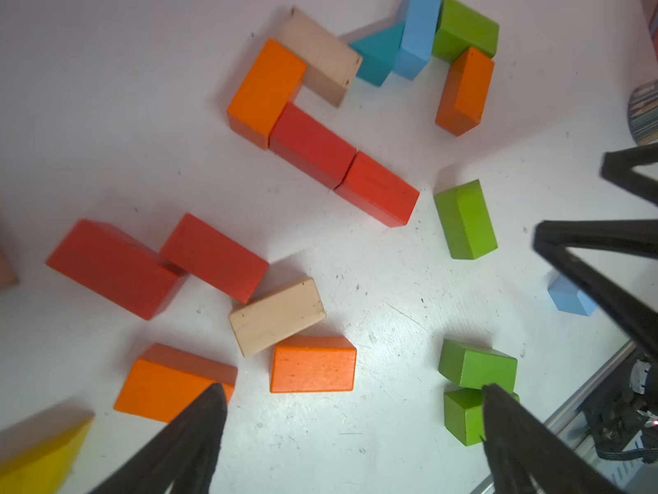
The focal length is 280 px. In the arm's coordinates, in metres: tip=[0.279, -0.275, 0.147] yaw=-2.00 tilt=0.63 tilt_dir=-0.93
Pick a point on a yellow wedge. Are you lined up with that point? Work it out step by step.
Yellow wedge: at (27, 461)
Going straight down, the gripper lands at: (302, 331)
Gap right in the picture: about -0.144 m
Gap up in the picture: about -0.053 m
Picture right, in the arm's axes = (cos(yaw), sin(yaw)) = (cos(-2.00), sin(-2.00)) = (-0.416, -0.909)
Picture up, in the arm's axes = (-sin(yaw), cos(yaw)) = (0.909, -0.416)
Move = gap right * picture right + gap up * picture up = -0.144 * (-0.416, -0.909) + (-0.053) * (0.909, -0.416) = (0.012, 0.153) m
Goal = tip + move = (0.279, -0.275) + (0.012, 0.153) = (0.291, -0.122) m
Length of the move = sqrt(0.012^2 + 0.153^2) = 0.153 m
Lined up (within 0.02 m)? 0.153 >= 0.02, so no
